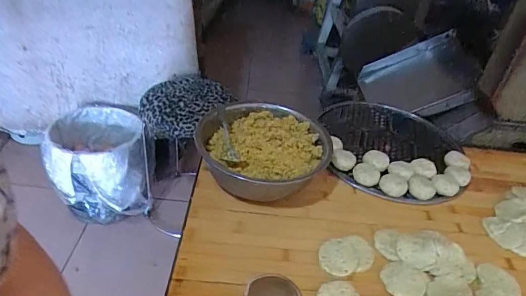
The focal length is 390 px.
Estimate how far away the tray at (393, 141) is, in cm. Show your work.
Edge pixels: (319, 116), (463, 152)
Real span: about 30.6 cm
Span in pixels = sqrt((463 - 319)^2 + (152 - 116)^2) = 148 px
Depth = focal length * real span / span in pixels = 390 * 30.6 / 148 = 80.6 cm
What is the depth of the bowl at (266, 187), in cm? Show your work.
Edge pixels: (196, 147), (333, 147)
Real span: about 24.4 cm
Span in pixels = 333 - 196 = 137 px
Depth = focal length * real span / span in pixels = 390 * 24.4 / 137 = 69.5 cm
